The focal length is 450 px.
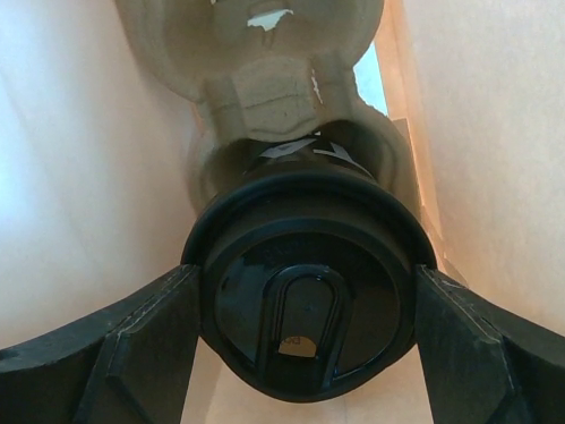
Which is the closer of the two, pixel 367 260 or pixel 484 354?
pixel 484 354

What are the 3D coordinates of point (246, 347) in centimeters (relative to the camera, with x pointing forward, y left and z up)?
(14.9, 1.2, -4.5)

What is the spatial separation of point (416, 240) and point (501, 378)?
0.07m

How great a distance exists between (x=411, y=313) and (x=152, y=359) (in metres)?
0.08

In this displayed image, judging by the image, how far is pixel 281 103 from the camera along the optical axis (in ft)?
0.61

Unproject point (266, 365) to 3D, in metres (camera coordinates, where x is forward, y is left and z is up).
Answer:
(0.146, 0.005, -0.050)

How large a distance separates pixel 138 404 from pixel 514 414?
75mm

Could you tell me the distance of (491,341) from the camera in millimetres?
83

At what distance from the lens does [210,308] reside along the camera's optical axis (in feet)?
0.47

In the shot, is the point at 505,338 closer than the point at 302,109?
Yes

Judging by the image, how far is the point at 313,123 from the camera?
0.19 m

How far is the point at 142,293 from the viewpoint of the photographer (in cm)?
11.9

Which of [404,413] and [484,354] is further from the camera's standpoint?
[404,413]

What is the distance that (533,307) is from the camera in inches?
6.24

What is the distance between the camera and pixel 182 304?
0.13 metres

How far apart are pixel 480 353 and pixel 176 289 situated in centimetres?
7.8

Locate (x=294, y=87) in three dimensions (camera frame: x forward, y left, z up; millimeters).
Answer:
(181, -5, 51)

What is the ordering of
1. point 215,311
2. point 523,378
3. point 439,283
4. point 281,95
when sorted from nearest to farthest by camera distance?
1. point 523,378
2. point 439,283
3. point 215,311
4. point 281,95

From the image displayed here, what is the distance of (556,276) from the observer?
147 millimetres

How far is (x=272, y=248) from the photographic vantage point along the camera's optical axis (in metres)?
0.13

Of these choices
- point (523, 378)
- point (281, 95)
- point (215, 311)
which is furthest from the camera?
point (281, 95)

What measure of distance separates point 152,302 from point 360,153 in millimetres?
114
